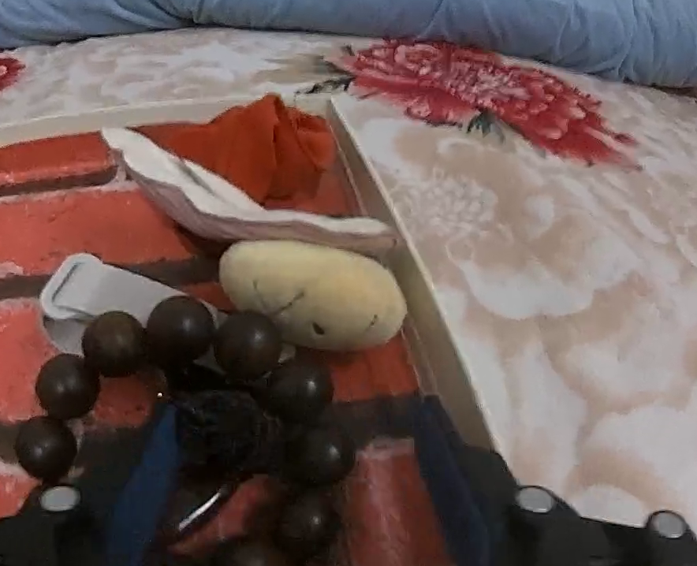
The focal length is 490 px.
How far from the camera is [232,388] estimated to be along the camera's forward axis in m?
0.13

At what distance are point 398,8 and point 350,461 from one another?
1.562ft

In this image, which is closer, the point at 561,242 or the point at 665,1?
the point at 561,242

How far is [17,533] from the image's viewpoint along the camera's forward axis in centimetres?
5.8

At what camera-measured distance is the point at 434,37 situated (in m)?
0.48

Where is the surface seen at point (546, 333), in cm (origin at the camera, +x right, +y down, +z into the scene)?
(8.0, 2.0, 18.5)

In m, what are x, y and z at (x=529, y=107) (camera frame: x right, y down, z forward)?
(0.155, -0.145, 0.370)

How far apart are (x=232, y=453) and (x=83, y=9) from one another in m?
0.55

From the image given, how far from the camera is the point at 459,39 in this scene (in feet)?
1.59

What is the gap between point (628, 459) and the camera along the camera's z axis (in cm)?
14.3

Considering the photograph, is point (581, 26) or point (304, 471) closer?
point (304, 471)

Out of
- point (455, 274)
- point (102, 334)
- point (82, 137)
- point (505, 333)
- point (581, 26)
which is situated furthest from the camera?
point (581, 26)

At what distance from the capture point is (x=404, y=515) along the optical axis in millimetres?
130

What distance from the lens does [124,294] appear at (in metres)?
0.14

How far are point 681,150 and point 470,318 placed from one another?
35.4 centimetres

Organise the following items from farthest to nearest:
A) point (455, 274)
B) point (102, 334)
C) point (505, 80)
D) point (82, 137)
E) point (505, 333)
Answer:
point (505, 80) > point (82, 137) > point (455, 274) > point (505, 333) > point (102, 334)

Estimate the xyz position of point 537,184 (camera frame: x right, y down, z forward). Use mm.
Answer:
(105, -53, 251)

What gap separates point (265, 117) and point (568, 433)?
0.16 m

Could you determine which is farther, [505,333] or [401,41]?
[401,41]

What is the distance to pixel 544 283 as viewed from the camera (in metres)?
0.20

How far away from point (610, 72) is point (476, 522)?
59.6 cm

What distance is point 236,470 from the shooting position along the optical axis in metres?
0.13

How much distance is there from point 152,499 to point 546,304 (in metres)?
0.17
